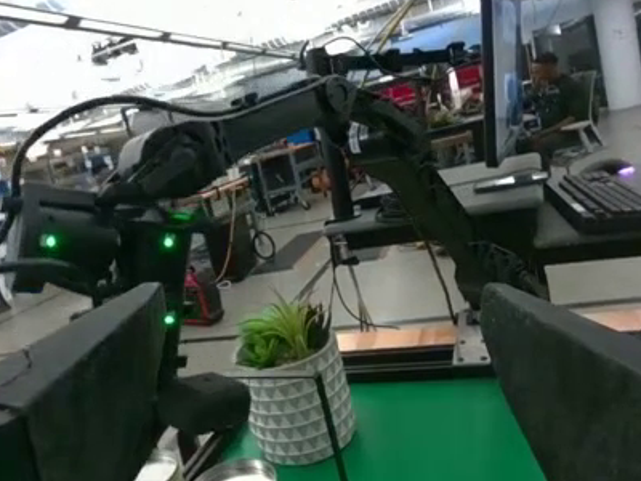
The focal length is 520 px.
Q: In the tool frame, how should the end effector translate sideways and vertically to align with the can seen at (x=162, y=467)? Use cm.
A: 10.4 cm to the left; 27.5 cm down.
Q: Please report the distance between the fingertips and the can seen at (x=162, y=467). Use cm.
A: 36.8 cm.
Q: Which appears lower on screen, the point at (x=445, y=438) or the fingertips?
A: The point at (x=445, y=438).
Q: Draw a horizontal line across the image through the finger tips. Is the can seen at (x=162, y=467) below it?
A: Yes.
